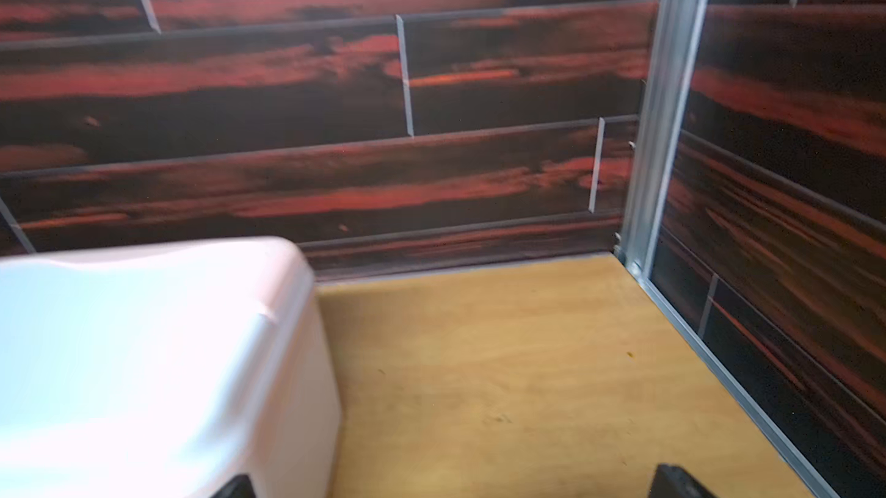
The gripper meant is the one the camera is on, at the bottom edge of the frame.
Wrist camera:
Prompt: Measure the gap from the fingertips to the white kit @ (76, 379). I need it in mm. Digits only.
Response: 179

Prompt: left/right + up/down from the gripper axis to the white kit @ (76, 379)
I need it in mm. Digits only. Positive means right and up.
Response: -161, -33

